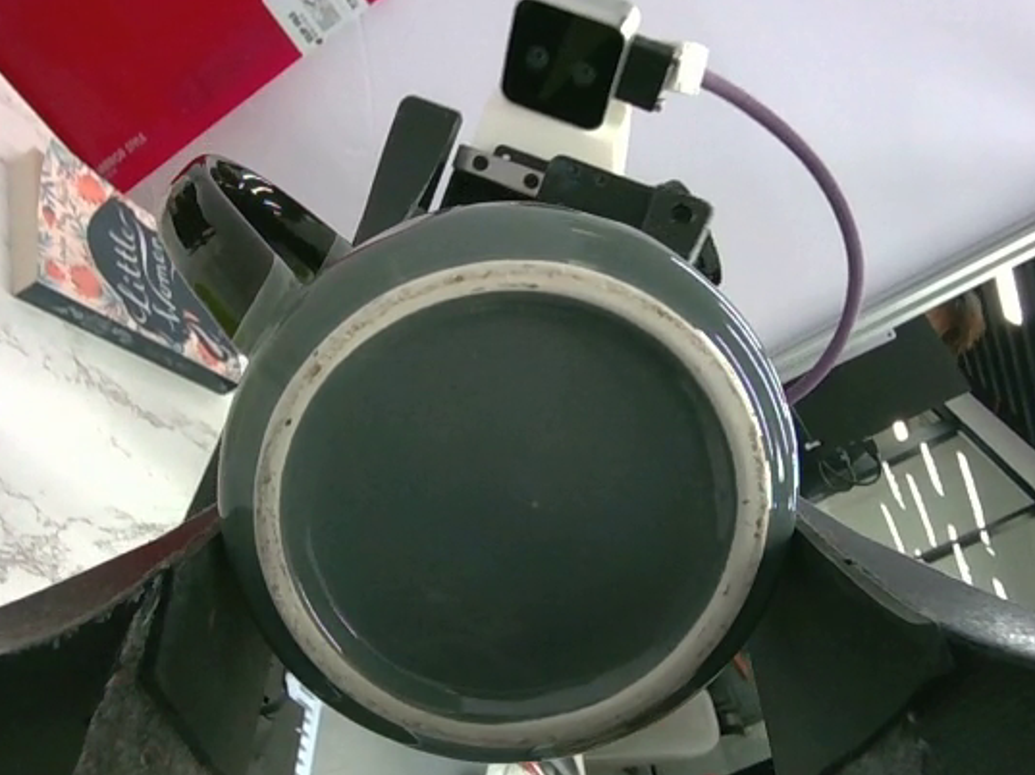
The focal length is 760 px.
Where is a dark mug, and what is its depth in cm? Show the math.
Position in the image: (507, 459)
Edge pixels: (223, 442), (793, 522)
Span in the image = sqrt((793 - 223)**2 + (522 - 442)**2) = 576 px
True span ~ 8.0 cm
Depth = focal length * true span / span in the image = 760 * 8.0 / 576 = 10.6 cm
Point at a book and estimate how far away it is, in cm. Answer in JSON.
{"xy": [89, 257], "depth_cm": 54.3}
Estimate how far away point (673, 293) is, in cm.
9.8
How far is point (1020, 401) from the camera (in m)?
4.13
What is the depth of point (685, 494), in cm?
10.6
